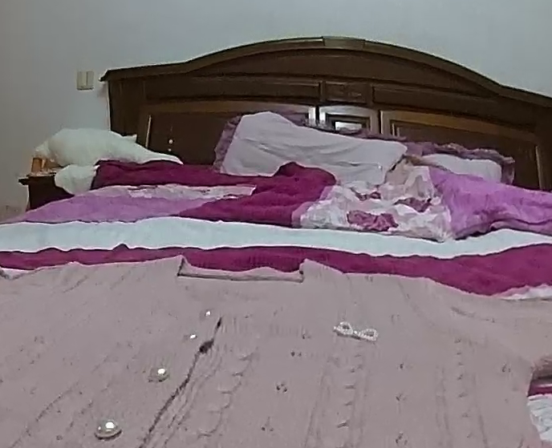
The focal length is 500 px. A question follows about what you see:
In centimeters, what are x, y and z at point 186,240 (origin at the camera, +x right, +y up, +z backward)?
(-14.2, -2.5, -77.6)

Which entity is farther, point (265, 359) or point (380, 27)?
point (380, 27)

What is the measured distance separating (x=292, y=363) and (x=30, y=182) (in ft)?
6.43

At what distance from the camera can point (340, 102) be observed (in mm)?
2085

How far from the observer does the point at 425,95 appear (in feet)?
6.67

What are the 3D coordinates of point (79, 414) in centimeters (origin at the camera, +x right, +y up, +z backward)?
(-10.3, -9.9, -23.0)

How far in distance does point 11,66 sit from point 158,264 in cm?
227.2

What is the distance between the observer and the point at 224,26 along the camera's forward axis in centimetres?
212.0

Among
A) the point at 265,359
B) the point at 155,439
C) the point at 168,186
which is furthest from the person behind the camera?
the point at 168,186

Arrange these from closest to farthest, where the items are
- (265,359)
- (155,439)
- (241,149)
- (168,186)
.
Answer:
(155,439), (265,359), (168,186), (241,149)

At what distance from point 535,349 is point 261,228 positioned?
0.57m

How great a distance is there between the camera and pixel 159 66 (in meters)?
2.14

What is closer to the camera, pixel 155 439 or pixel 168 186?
pixel 155 439

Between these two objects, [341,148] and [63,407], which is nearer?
[63,407]

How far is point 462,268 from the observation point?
63.0 cm

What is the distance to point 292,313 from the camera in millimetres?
420

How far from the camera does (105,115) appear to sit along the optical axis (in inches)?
88.06

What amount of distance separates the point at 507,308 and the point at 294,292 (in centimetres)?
21.8

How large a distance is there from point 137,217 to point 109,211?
0.499 ft

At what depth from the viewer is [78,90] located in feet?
7.33

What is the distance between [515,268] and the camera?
0.59 m

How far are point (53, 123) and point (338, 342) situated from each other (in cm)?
230.9

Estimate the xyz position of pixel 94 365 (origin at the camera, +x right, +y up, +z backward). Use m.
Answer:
(-0.118, -0.091, -0.295)
